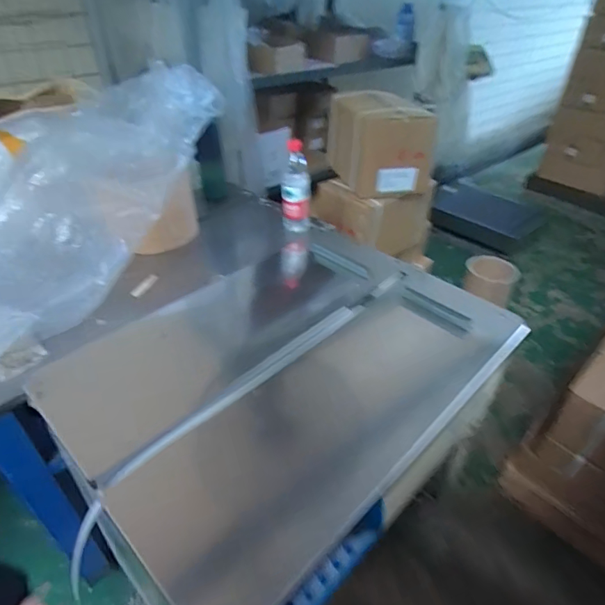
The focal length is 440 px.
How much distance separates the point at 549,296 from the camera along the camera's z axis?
210.3 centimetres

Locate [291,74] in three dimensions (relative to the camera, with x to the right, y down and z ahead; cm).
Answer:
(-3.7, -77.6, 151.0)

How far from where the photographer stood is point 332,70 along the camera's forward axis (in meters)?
1.618

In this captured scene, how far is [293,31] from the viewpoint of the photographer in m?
1.537

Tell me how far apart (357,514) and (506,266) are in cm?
162.5

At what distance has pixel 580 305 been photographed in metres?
2.113

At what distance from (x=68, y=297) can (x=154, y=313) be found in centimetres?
15.9

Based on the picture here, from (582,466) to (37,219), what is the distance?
135.5cm

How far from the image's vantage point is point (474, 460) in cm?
150.7

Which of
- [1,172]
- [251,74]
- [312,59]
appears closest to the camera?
[1,172]

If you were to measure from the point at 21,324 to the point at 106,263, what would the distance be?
179 mm

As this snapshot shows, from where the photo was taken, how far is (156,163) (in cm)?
102.1

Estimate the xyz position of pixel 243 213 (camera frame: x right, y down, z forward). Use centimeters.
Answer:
(-17.4, -26.2, 130.0)

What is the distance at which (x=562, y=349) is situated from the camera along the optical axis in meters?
1.725

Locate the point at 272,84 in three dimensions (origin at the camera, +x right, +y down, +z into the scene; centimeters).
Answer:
(-10.3, -73.9, 150.4)

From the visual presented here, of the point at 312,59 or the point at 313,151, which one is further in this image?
the point at 313,151

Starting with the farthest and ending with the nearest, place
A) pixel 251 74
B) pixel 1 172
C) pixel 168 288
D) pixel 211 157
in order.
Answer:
1. pixel 251 74
2. pixel 211 157
3. pixel 1 172
4. pixel 168 288

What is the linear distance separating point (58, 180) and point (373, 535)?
35.89 inches

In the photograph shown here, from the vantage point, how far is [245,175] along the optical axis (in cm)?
151.7

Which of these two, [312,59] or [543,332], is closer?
[312,59]

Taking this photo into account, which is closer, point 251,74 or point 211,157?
point 211,157

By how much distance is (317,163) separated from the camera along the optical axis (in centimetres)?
187.1

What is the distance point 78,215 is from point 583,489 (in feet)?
4.395
